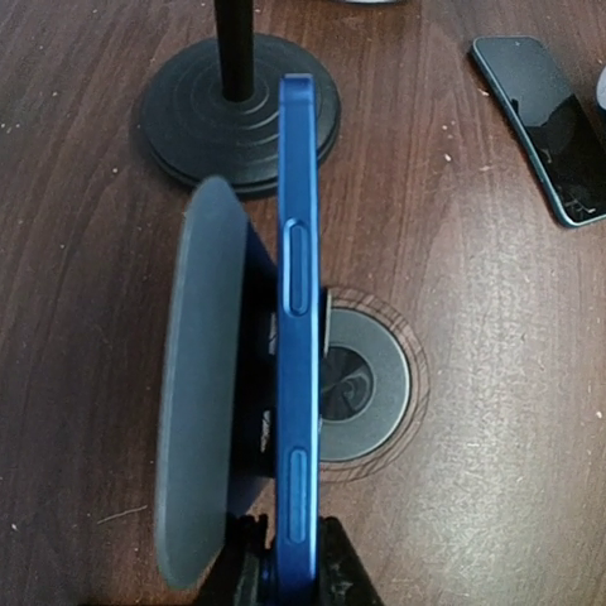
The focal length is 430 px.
With respect to the camera, is the stand at x=210, y=107 moved farther or closer when it's brought to the blue phone? -> closer
relative to the stand at x=210, y=107, is the blue phone down or up in the photo -> down
If the gripper moves right, does it get farther from the stand at x=210, y=107? -> Yes.
